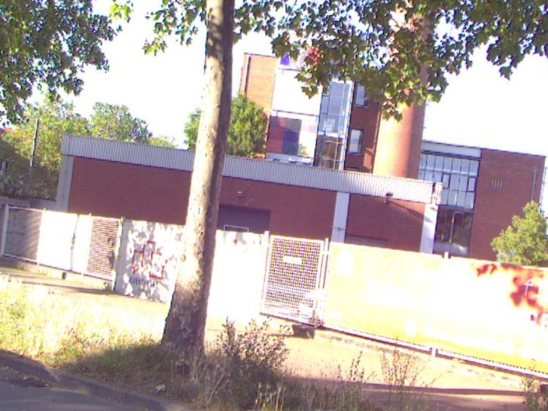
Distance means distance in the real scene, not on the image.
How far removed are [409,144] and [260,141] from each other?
1116 centimetres

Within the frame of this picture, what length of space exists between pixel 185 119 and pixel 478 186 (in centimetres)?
2536

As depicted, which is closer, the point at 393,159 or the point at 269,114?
the point at 393,159

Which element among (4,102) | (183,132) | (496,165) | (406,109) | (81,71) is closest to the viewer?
(406,109)

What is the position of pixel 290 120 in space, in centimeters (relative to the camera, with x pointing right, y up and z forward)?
(123, 598, 5502)

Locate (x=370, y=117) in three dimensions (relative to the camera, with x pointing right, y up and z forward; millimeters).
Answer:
(8168, 7075, 63815)

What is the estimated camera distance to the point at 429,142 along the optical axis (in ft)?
209

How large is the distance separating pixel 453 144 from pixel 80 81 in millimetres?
49287

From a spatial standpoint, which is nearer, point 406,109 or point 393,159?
point 406,109

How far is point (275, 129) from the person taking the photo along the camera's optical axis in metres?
54.9

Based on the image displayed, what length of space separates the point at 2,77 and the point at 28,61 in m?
1.09

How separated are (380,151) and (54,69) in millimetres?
38380

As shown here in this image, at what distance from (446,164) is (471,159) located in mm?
5464

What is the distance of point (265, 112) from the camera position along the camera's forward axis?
63885mm

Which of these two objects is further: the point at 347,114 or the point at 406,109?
the point at 347,114

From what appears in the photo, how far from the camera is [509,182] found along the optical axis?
6339 centimetres

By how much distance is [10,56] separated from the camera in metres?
19.0

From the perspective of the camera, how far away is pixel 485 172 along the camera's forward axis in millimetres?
63418

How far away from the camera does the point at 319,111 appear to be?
181 ft

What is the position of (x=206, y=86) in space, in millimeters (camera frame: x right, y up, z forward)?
(-735, 1249, 8172)

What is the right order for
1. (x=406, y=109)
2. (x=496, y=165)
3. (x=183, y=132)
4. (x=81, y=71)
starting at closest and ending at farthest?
1. (x=406, y=109)
2. (x=81, y=71)
3. (x=183, y=132)
4. (x=496, y=165)

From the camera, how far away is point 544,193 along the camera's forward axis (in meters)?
64.9

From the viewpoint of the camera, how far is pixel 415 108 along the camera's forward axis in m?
10.1
